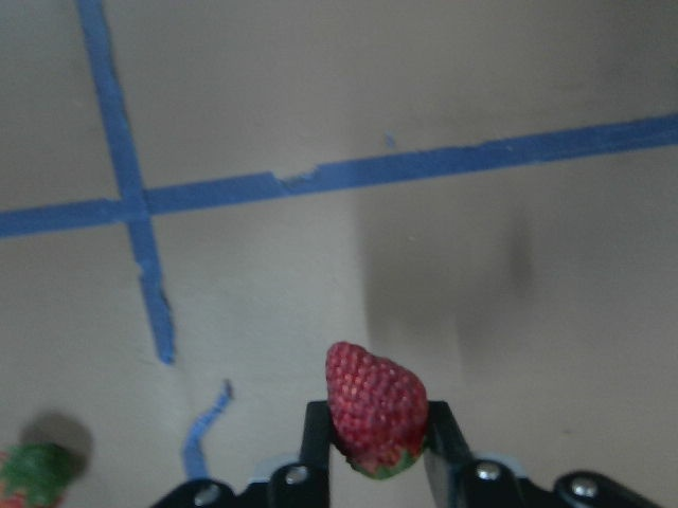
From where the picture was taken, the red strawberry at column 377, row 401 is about 136 mm away.
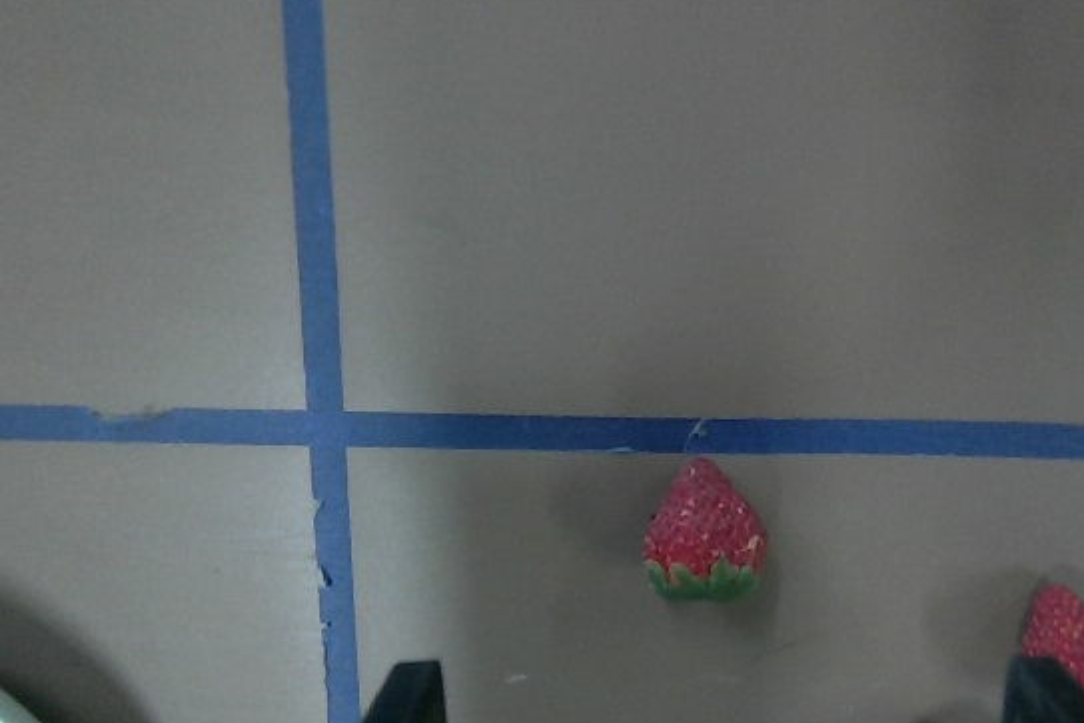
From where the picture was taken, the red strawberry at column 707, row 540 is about 228 mm away.
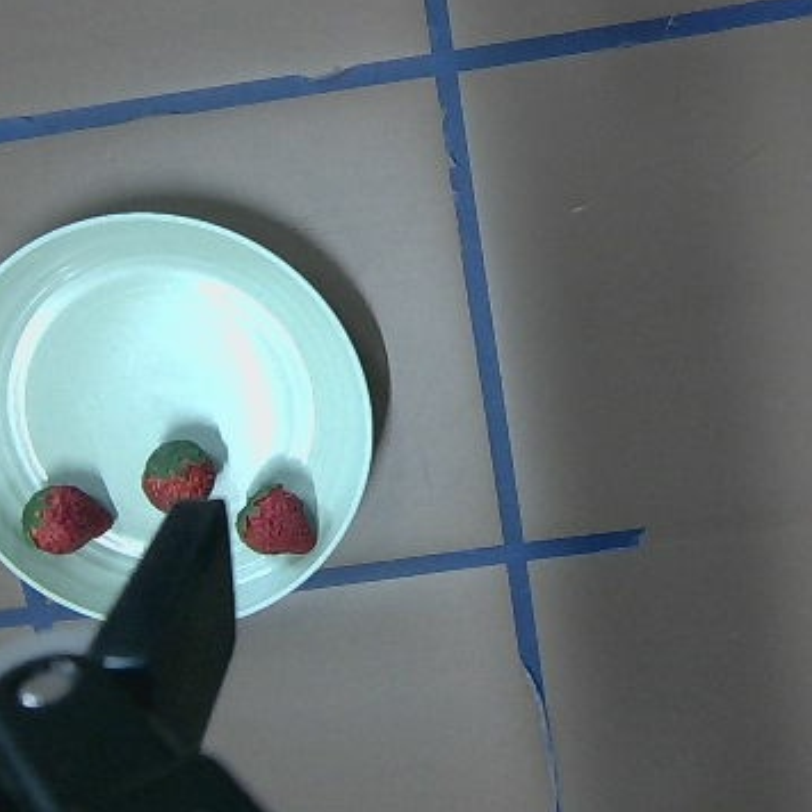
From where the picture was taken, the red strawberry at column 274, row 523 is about 478 mm away.
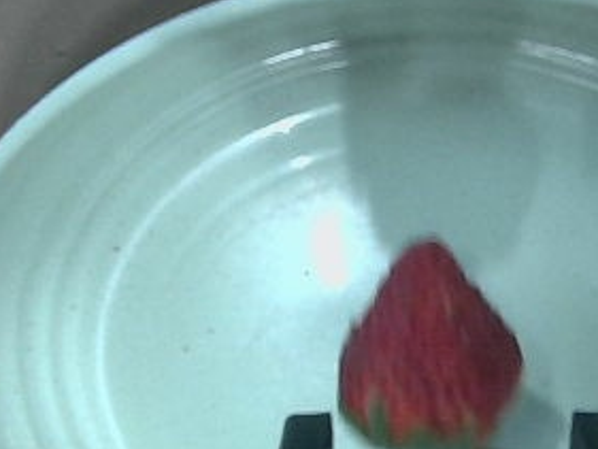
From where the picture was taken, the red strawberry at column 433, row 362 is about 170 mm away.
